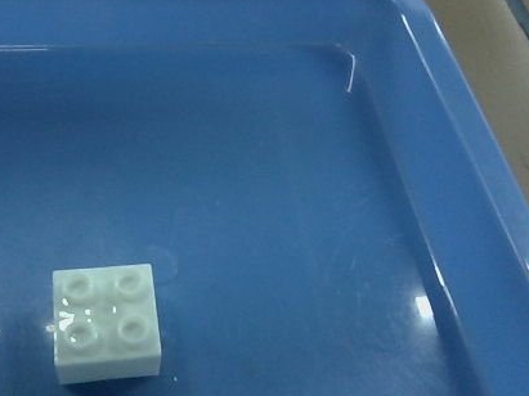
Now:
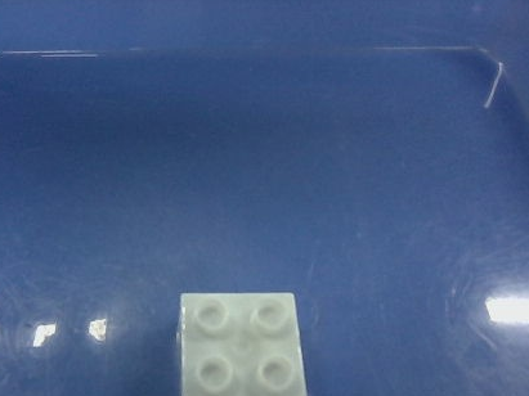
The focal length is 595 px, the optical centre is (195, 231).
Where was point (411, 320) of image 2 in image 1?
[257, 273]
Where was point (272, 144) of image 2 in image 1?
[149, 128]
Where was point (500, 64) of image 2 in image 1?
[352, 57]
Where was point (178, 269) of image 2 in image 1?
[60, 235]
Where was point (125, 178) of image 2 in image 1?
[17, 158]
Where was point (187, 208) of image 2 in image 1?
[71, 184]
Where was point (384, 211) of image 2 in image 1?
[242, 183]
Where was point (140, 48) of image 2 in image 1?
[36, 44]
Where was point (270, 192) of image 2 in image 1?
[145, 168]
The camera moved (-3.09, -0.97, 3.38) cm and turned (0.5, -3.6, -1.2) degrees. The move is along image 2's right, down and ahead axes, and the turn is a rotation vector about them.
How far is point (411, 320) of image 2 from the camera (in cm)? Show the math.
Match in image 1: (257, 273)
Lens distortion: small
Corrected for the turn = (257, 273) rotated by (-0.5, 3.6, 1.2) degrees = (294, 280)
Parallax in x = 294 - 411 = -117 px
Pixels from centre = 294 - 195 = 99 px
Depth = (focal length * move right - pixels from centre * move ahead) / parallax = (595 * (-3.09) - 99 * 3.38) / (-117) = (-1838.55 - 334.62) / (-117) = -2173.17 / (-117) = 18.6 cm
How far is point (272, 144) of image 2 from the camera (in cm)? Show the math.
Match in image 1: (149, 128)
Lens distortion: small
Corrected for the turn = (149, 128) rotated by (-0.5, 3.6, 1.2) degrees = (189, 133)
Parallax in x = 189 - 272 = -83 px
Pixels from centre = 189 - 195 = -6 px
Depth = (focal length * move right - pixels from centre * move ahead) / parallax = (595 * (-3.09) - (-6) * 3.38) / (-83) = (-1838.55 - (-20.28)) / (-83) = -1818.27 / (-83) = 21.9 cm
